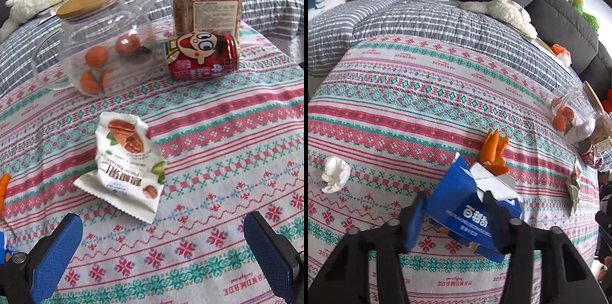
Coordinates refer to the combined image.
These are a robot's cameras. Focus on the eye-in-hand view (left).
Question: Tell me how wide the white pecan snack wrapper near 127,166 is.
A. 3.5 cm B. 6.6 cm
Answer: B

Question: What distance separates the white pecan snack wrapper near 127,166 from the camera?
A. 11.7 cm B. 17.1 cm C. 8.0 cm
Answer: B

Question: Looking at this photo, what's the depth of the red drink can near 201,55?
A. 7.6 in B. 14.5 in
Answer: A

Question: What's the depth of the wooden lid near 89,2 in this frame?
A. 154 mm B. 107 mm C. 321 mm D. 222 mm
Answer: A

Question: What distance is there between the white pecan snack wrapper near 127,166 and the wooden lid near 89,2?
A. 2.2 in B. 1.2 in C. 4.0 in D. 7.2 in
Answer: D

